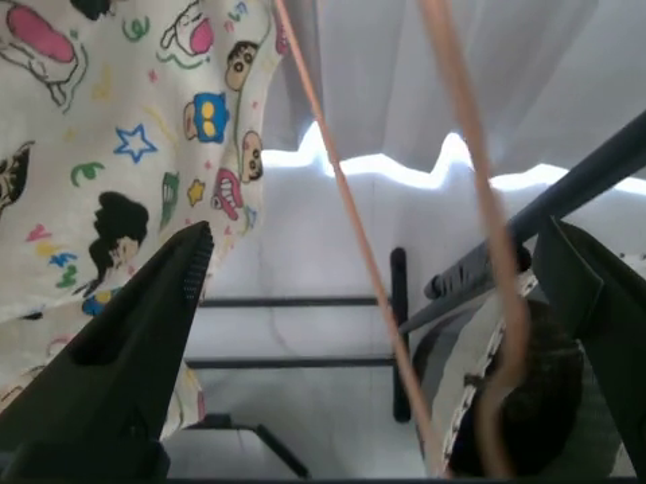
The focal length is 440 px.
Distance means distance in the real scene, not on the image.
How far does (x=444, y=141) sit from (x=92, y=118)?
0.91 meters

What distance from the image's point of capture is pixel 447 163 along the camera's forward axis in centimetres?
110.8

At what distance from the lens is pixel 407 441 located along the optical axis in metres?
1.00

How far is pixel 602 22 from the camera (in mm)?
658

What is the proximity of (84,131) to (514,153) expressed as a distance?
3.383 ft

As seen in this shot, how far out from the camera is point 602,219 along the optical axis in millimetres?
1133

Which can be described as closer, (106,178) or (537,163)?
(106,178)

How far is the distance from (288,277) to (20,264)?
925 mm

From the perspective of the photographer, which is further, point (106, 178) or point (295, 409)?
point (295, 409)

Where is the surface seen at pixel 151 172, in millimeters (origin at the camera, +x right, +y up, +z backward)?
(-108, 44, -279)

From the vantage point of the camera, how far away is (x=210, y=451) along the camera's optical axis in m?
1.03

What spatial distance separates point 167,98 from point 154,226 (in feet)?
0.28

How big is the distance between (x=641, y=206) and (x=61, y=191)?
136.5 cm

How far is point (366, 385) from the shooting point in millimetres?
1047

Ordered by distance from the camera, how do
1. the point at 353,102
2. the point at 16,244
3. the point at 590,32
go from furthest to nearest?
the point at 353,102 > the point at 590,32 > the point at 16,244

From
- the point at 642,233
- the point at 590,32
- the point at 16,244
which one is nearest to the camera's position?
the point at 16,244

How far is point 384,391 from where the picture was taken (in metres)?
1.04

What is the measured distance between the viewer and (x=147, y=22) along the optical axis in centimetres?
26.3

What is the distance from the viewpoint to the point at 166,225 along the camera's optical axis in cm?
30.1

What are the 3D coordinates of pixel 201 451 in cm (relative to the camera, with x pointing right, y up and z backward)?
(-28.6, -49.5, -103.3)

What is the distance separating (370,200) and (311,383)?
19.40 inches

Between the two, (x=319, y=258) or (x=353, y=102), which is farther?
(x=319, y=258)

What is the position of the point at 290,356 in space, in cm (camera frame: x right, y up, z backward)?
(-7.9, -28.4, -107.9)
